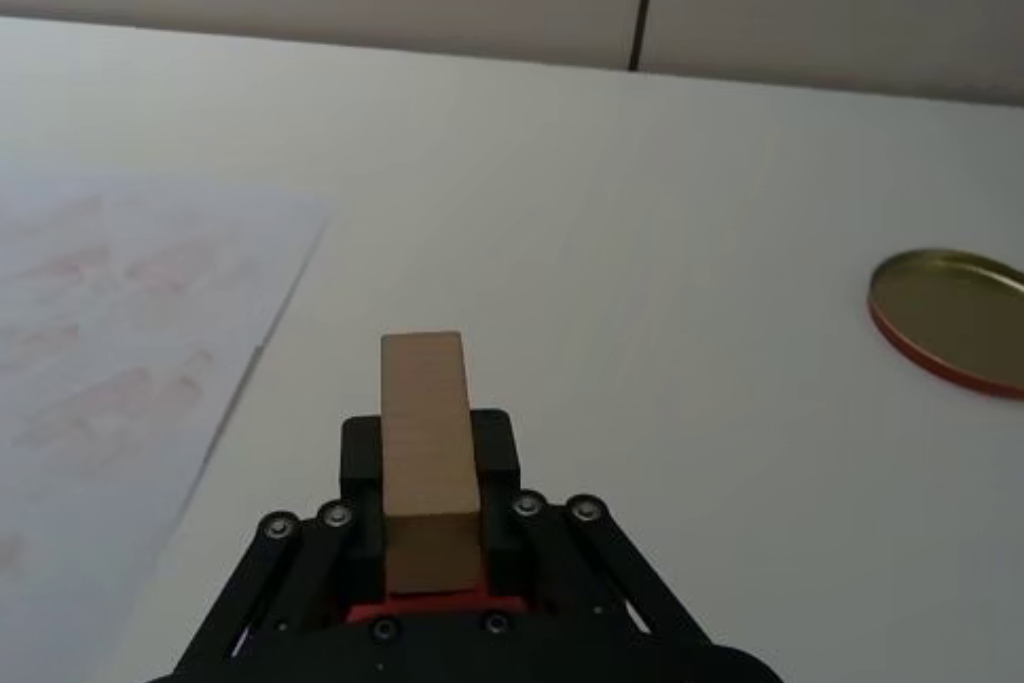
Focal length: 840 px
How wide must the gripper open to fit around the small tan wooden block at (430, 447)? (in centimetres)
The small tan wooden block at (430, 447): about 1.8 cm.
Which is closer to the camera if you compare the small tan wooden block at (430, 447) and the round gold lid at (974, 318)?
The small tan wooden block is nearer the lens.
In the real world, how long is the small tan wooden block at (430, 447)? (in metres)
Roughly 0.051 m.
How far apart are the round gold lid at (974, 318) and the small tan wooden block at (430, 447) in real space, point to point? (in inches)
Around 8.4 in, point to point.
